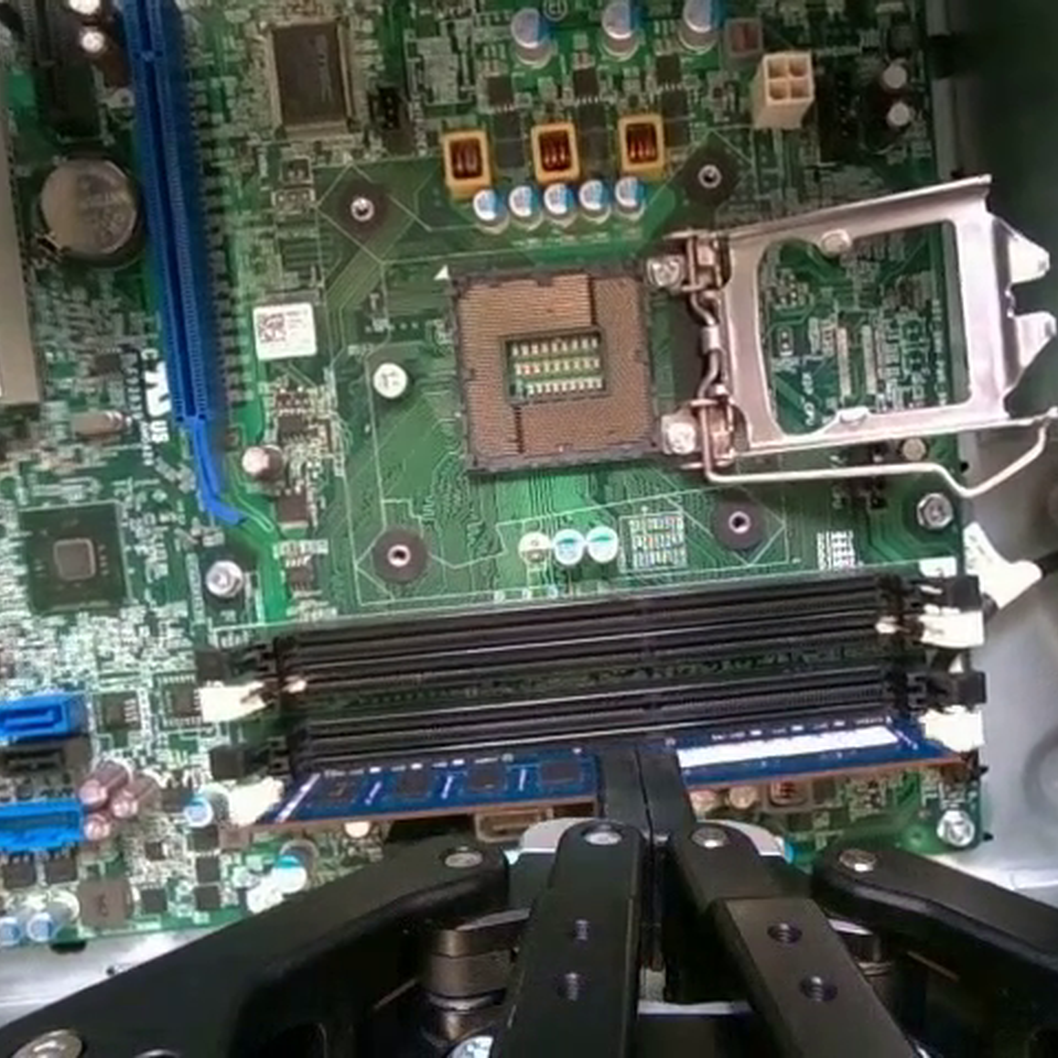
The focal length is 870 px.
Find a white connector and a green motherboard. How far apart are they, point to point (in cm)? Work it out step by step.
White connector: pixel (781, 100), depth: about 17.4 cm
Green motherboard: pixel (437, 192), depth: about 18.6 cm
Difference across the image: about 7.2 cm
Depth difference = 18.6 - 17.4 = 1.2 cm
Total distance = sqrt(difference across the image^2 + depth difference^2) = sqrt(7.2^2 + 1.2^2) = 7.3 cm
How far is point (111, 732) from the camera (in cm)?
19.3
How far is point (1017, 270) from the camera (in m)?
0.162
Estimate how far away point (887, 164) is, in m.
0.185
